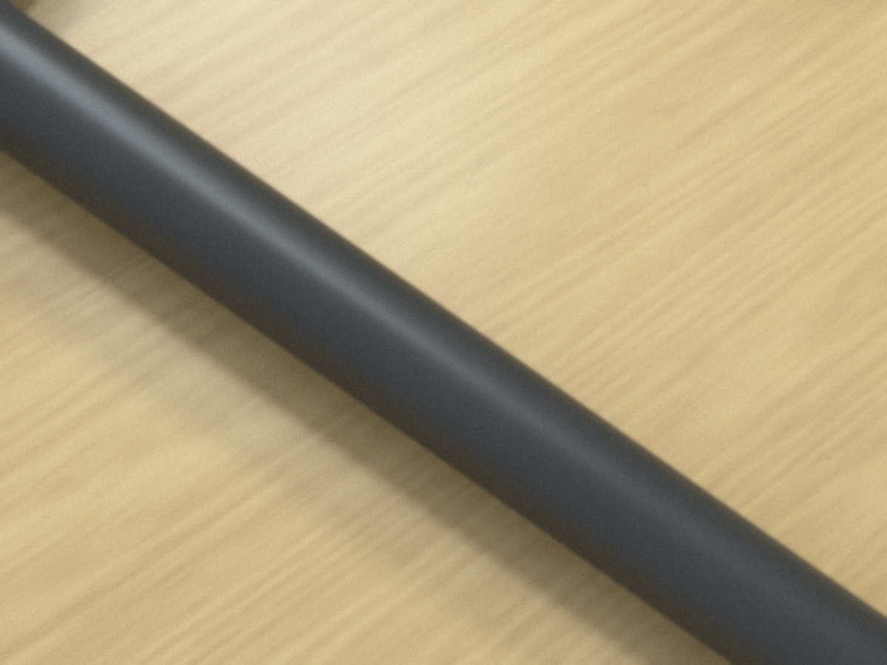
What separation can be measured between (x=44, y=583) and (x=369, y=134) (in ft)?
0.371

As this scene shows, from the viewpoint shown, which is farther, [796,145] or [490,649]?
[796,145]

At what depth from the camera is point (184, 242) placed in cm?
30.1

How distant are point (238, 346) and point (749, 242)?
113mm

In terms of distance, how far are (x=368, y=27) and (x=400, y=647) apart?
0.132 meters

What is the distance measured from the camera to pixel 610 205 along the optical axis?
13.46 inches

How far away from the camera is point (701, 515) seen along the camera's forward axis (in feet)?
0.985

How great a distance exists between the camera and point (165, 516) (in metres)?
0.307

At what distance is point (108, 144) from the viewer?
29.9 centimetres

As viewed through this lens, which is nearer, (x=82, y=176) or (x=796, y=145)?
(x=82, y=176)

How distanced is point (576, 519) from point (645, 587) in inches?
0.74

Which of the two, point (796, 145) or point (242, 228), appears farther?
point (796, 145)

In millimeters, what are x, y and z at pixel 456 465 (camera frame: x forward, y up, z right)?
(305, -25, 2)

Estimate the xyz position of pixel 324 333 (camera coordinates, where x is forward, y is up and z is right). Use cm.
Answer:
(29.9, 0.0, -2.2)

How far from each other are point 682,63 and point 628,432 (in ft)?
0.282

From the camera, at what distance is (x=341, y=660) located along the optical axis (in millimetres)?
306

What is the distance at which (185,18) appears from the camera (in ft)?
1.104

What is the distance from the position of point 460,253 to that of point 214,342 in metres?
0.054

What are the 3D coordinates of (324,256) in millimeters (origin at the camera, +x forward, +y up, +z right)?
(301, 14, -22)

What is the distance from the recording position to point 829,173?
353 millimetres

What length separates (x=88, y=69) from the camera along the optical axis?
0.305m
